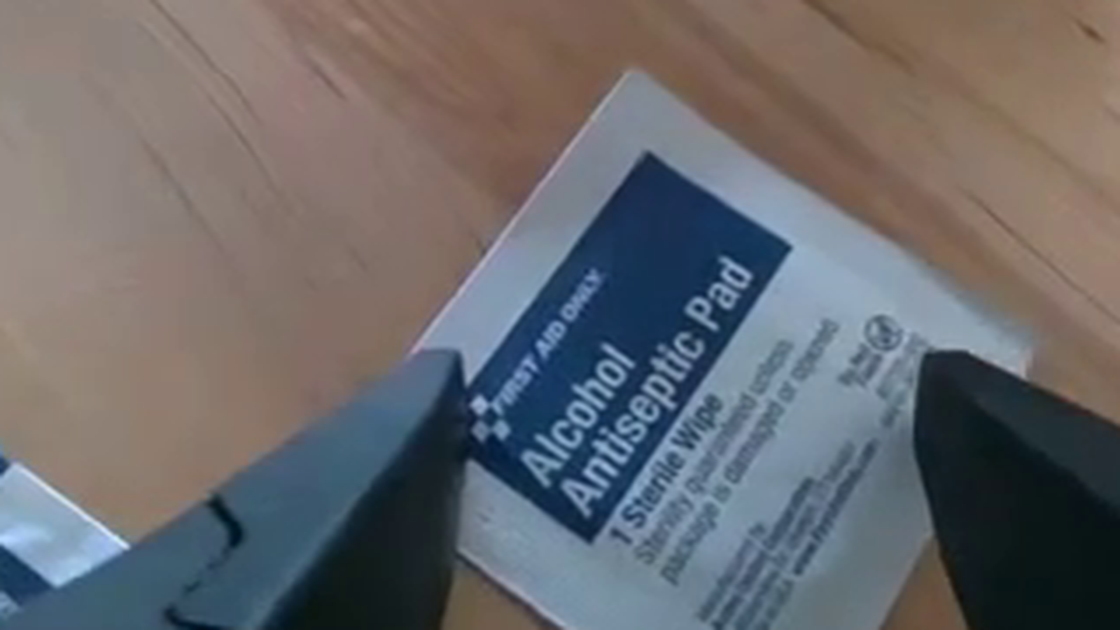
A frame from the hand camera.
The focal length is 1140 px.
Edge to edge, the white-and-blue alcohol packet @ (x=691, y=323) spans 5.1 centimetres.
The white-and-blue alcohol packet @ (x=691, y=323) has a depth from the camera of 11.6 centimetres.
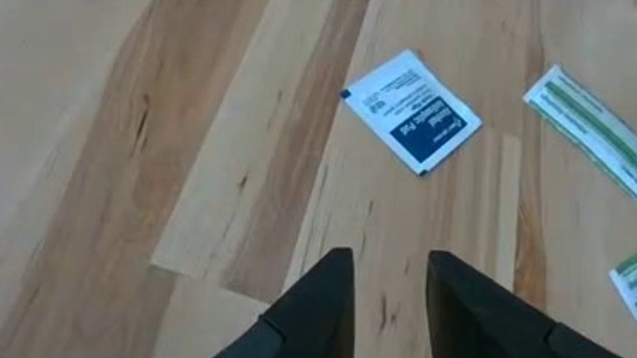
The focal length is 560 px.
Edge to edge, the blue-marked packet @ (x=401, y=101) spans 5.0 centimetres.
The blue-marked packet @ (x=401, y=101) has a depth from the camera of 24.8 centimetres.
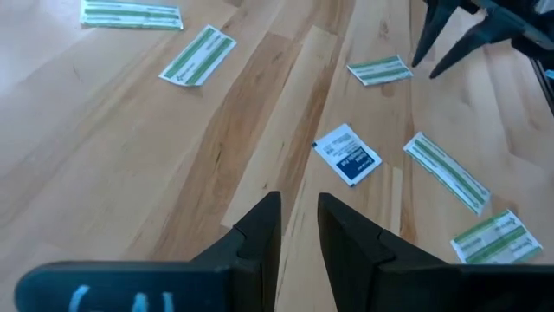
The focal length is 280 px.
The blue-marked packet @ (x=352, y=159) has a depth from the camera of 25.0 centimetres.
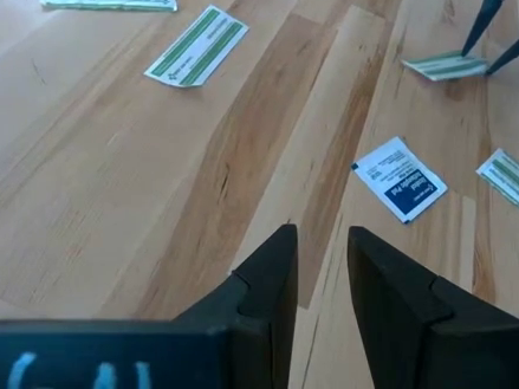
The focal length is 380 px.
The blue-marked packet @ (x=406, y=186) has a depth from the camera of 24.9 centimetres.
